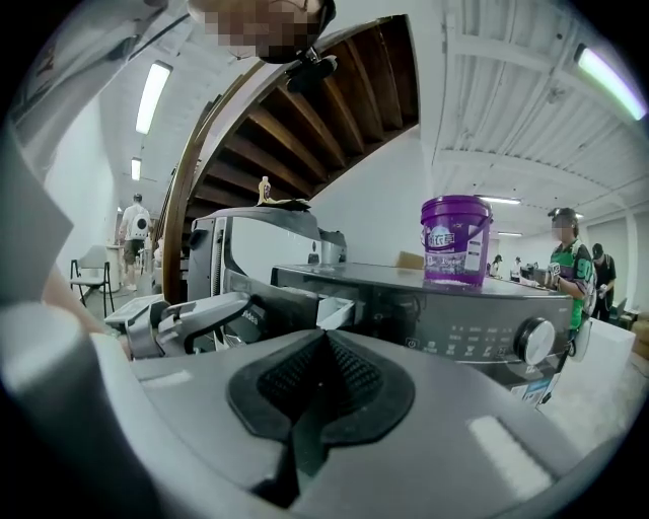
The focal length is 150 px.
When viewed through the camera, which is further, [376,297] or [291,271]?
[291,271]

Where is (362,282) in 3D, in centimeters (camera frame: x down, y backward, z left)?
(3.9, -22.1, -5.0)

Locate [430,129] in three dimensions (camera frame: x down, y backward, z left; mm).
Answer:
(-1429, -1232, -1147)

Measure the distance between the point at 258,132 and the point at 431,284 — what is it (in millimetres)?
1405

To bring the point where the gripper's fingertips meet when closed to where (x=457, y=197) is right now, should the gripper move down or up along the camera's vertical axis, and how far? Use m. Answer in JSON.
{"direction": "up", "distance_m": 0.166}

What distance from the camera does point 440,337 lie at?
0.515ft

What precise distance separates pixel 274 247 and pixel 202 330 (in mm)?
464

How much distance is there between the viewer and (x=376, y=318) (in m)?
0.206

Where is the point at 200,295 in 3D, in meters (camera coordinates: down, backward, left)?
(0.188, -0.590, 0.608)

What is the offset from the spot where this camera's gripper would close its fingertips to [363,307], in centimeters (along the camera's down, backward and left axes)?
(2.4, -11.2, -5.9)

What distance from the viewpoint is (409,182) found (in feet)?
4.823

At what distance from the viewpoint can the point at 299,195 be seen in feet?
5.994

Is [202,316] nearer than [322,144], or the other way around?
[202,316]

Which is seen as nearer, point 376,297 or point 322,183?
point 376,297

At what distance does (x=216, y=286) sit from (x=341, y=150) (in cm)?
173.1

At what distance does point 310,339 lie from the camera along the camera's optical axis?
0.093 metres

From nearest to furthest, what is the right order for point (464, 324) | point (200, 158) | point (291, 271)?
point (464, 324)
point (291, 271)
point (200, 158)

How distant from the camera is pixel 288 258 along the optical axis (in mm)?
598

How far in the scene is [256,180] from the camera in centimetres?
136.5

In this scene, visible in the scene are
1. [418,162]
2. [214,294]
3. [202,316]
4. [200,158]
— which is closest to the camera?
[202,316]

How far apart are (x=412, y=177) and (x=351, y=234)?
0.941 m

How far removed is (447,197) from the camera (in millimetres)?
245

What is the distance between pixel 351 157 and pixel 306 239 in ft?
4.981

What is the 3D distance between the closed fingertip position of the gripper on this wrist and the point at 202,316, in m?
0.116

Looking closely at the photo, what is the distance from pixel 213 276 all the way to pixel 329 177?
1680 millimetres

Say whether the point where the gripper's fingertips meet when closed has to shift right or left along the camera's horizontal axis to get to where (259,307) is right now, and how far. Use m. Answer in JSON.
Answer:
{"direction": "left", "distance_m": 0.070}

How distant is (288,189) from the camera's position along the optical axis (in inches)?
65.27
